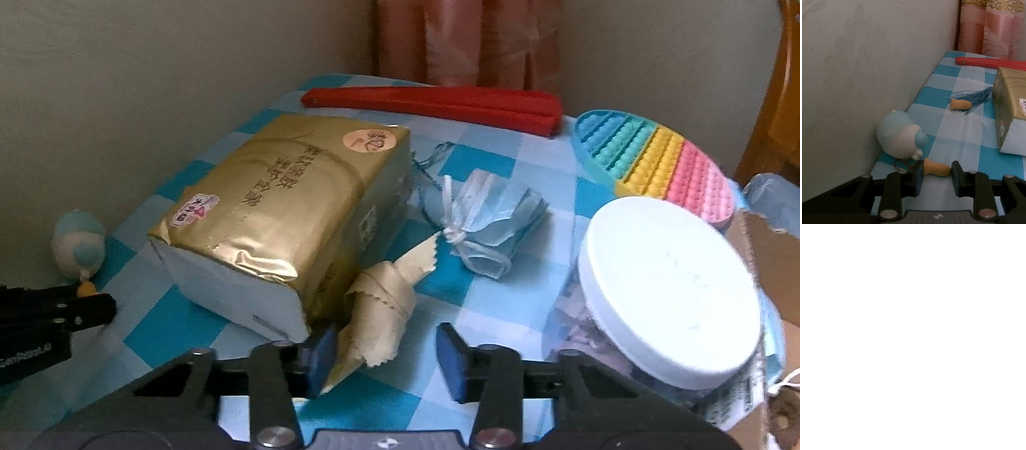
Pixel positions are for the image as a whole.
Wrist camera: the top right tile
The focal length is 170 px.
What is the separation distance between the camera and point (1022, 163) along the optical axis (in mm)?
159

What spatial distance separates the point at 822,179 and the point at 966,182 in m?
0.103

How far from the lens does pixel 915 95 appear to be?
28.0 cm

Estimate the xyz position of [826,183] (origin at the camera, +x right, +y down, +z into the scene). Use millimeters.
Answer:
(-70, 53, 109)

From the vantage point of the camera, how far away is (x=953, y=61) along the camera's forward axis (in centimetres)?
40.4

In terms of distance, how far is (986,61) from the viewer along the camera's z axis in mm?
381

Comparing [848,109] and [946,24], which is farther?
[946,24]

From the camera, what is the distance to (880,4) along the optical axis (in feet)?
0.418

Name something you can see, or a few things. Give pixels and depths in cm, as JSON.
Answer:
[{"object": "blue tassel", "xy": [981, 95], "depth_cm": 26.7}, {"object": "blue-and-white plush toy", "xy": [902, 137], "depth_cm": 15.9}]

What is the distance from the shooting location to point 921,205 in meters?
0.135

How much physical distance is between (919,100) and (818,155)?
190 millimetres

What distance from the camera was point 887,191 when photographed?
0.255 ft

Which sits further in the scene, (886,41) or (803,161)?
(886,41)

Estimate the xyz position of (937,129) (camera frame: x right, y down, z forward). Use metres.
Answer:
(0.030, 0.023, 0.215)

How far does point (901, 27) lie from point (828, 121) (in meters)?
0.134

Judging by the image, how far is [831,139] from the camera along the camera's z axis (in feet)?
0.370

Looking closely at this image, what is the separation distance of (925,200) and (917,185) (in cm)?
5.1

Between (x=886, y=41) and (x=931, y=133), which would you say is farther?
(x=931, y=133)
